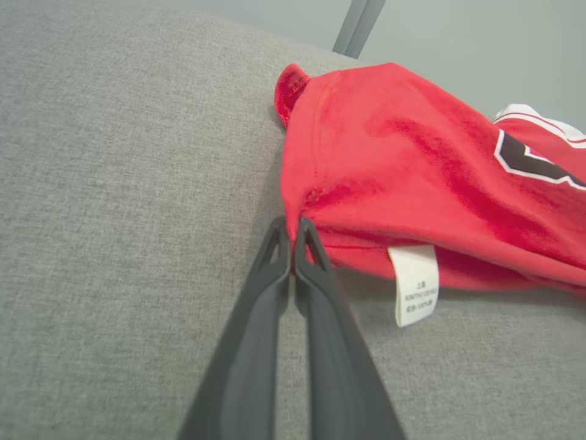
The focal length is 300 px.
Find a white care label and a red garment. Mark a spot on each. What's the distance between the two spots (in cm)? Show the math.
White care label: at (414, 261), depth ~ 13.1 cm
Red garment: at (406, 175), depth ~ 15.8 cm
Offset in the image plane ~ 4.2 cm
Depth offset = 15.8 - 13.1 = 2.7 cm
Total distance = sqrt(offset in the image plane**2 + depth offset**2) = sqrt(4.2**2 + 2.7**2) = 5.0 cm
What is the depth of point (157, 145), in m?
0.17
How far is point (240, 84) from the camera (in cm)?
22.8
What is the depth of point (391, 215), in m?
0.14
